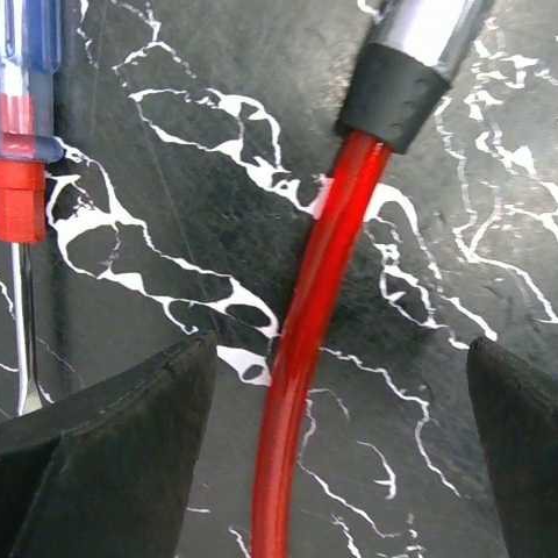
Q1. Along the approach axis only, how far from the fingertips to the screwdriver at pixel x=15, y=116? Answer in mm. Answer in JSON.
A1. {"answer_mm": 30}

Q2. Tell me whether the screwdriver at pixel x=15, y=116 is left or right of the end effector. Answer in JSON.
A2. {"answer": "left"}

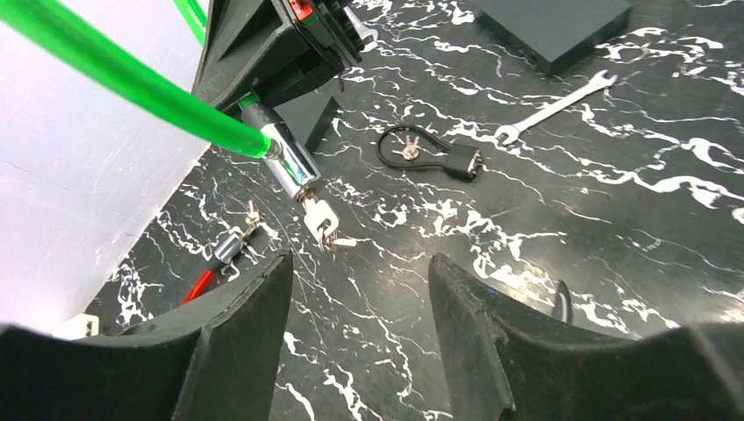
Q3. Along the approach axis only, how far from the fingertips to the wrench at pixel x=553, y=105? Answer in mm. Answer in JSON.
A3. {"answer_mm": 277}

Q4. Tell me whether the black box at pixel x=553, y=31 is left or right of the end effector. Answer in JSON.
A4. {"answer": "right"}

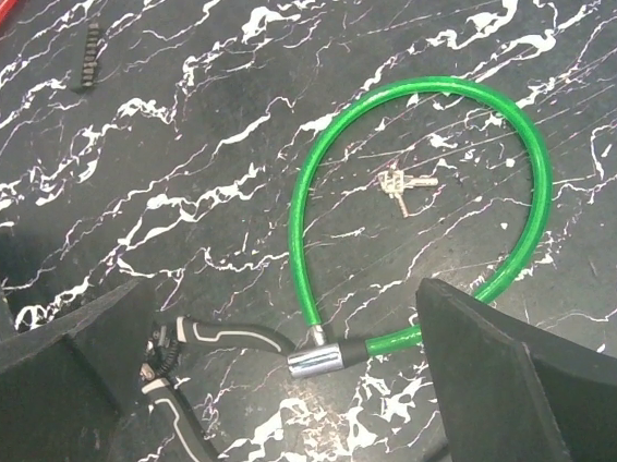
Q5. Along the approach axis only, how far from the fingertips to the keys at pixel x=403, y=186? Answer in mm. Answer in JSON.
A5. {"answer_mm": 179}

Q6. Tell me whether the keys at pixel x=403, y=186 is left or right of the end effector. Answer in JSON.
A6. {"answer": "right"}

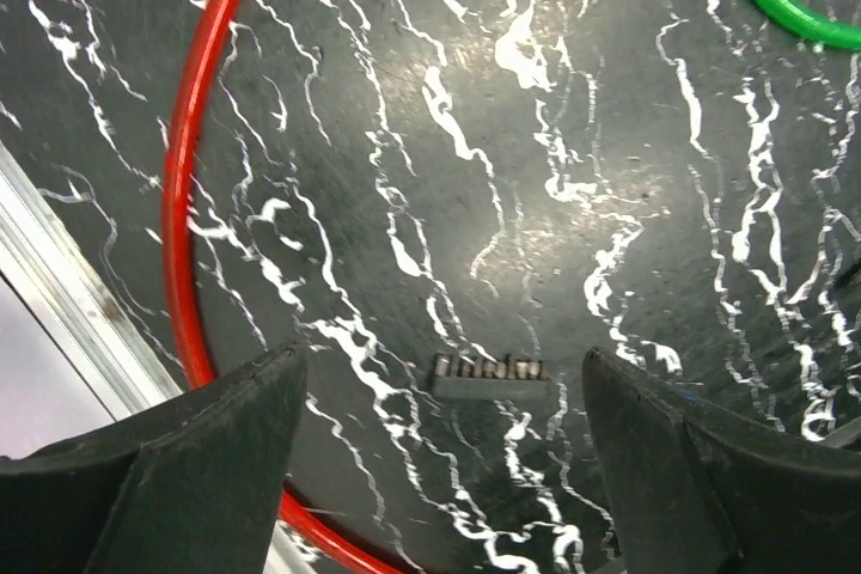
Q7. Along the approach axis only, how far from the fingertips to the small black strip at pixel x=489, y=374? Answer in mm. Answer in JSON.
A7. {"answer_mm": 88}

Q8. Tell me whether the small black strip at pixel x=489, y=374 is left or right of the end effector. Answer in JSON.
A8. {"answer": "right"}

